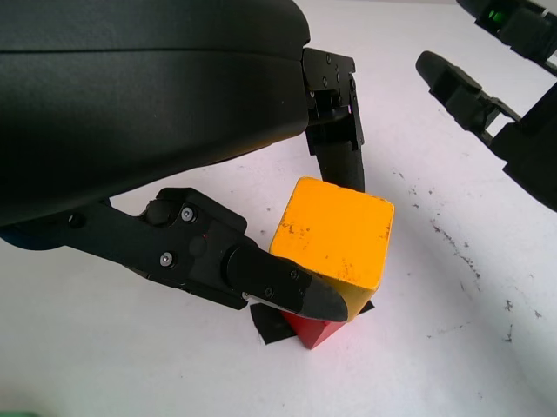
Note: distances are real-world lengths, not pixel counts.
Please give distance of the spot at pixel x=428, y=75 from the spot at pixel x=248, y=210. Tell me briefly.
Somewhere around 15.9 cm.
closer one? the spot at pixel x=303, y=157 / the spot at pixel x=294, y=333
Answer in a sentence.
The spot at pixel x=294, y=333 is in front.
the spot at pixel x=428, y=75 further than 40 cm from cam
No
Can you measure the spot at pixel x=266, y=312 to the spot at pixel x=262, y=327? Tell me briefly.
roughly 1.0 cm
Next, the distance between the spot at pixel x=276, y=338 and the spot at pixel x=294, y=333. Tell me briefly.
About 1.2 cm apart.
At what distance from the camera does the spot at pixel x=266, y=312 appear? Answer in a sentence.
I'd estimate 22.1 cm.
